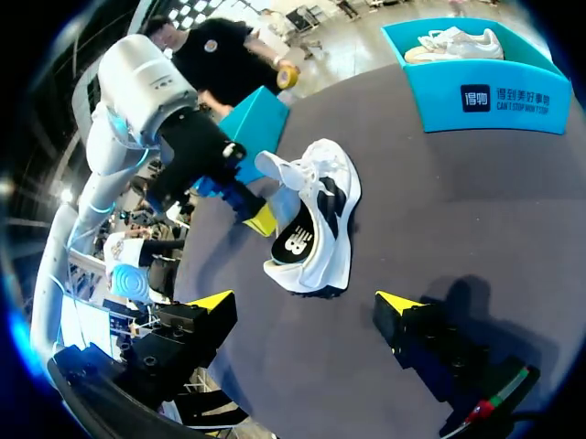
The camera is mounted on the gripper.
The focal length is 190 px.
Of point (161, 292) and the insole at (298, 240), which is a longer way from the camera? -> point (161, 292)
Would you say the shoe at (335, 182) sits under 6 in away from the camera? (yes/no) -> no
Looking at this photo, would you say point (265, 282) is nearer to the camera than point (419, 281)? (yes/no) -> no
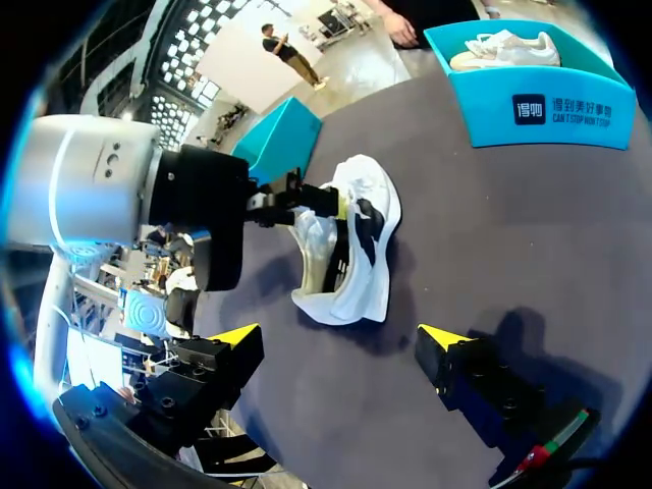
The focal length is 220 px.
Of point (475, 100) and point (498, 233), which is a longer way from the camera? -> point (475, 100)
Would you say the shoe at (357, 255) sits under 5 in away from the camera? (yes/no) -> no
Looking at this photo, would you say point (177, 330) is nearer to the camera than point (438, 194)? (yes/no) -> no
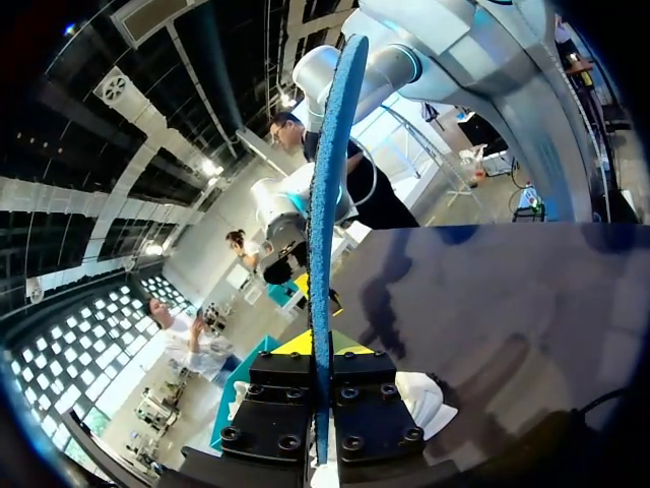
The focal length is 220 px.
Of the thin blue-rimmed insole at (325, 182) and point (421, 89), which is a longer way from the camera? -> point (421, 89)
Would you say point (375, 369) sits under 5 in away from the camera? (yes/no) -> yes
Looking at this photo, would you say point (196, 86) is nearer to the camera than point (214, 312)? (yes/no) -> yes
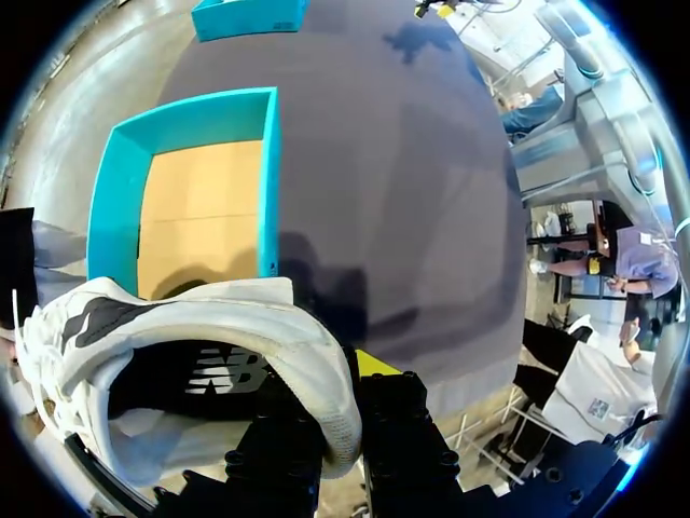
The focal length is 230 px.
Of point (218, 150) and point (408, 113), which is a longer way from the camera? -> point (408, 113)
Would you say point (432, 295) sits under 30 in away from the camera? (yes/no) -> yes
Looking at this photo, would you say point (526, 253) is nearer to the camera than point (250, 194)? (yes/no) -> no
